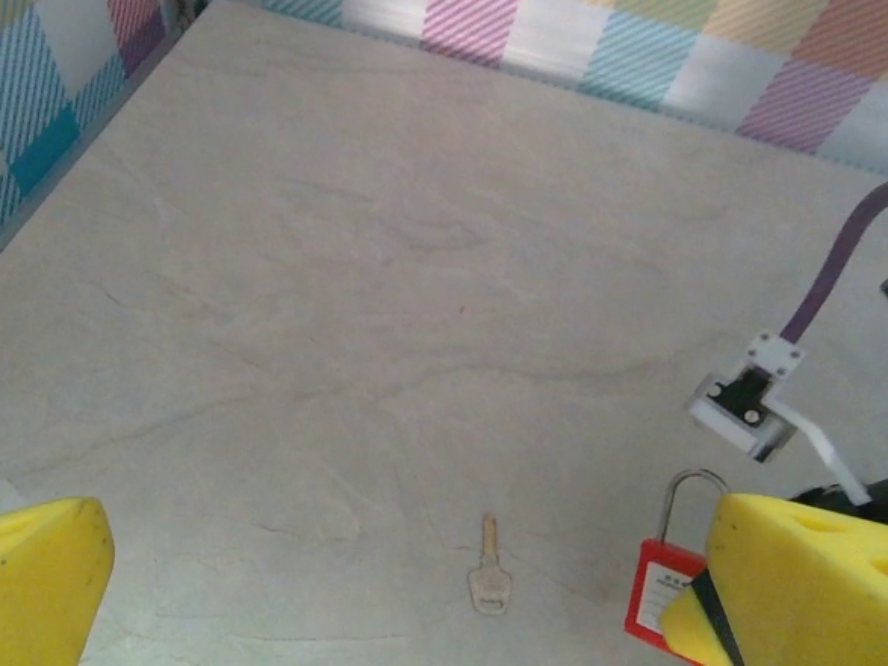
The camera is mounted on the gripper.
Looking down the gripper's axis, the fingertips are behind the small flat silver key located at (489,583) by 0.158 metres.
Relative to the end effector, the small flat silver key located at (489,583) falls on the right.
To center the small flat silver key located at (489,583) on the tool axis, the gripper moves 0.046 metres to the right and 0.209 metres down.
